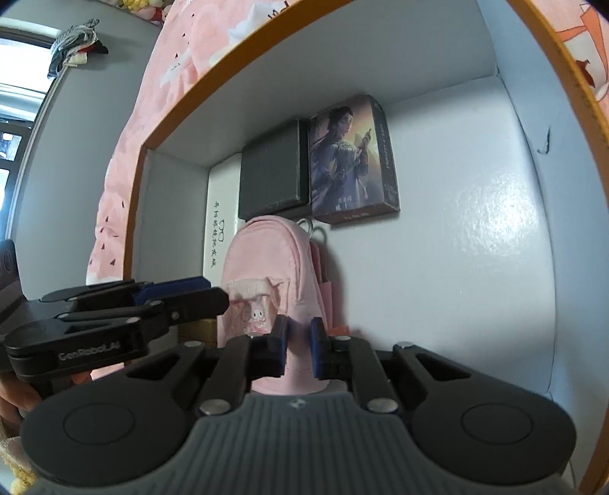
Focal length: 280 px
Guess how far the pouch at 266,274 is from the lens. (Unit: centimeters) 16.6 cm
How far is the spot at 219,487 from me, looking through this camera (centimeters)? 3.4 cm
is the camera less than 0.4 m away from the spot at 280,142 yes
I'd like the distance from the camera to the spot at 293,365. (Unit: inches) 5.5 in
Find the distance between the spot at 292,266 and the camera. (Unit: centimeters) 15.4 cm
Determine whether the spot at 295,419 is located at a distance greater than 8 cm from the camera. no
